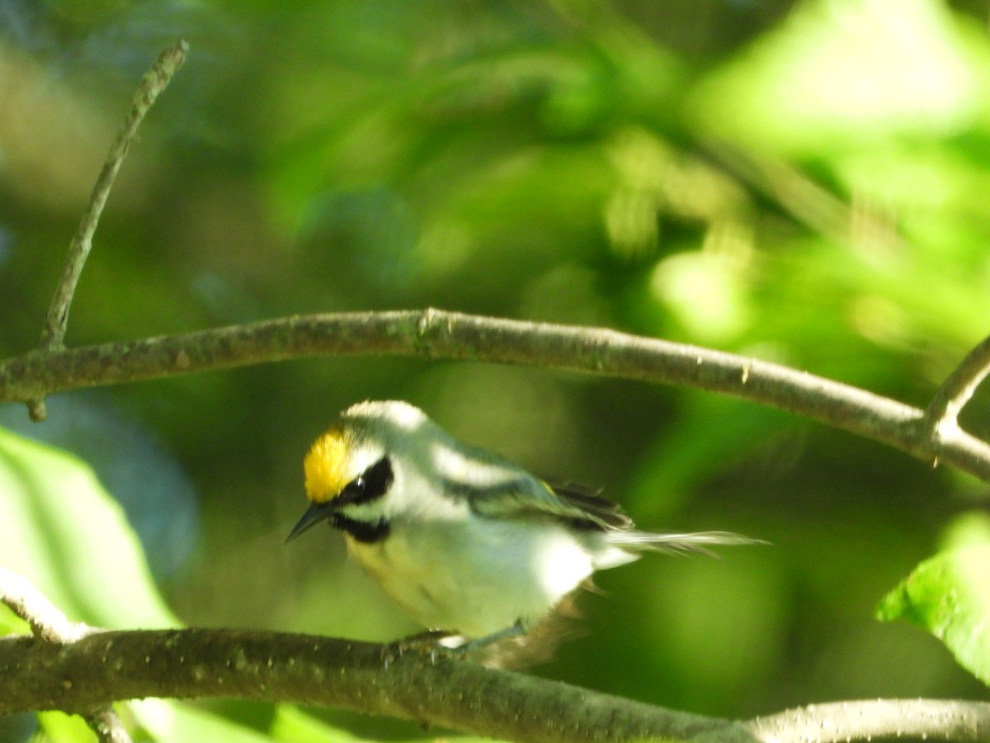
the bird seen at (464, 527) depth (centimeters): 40.0
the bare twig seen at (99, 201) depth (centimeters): 33.5
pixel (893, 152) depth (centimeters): 34.5
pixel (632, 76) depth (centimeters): 43.1
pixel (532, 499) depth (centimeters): 41.1
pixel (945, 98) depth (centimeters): 34.6
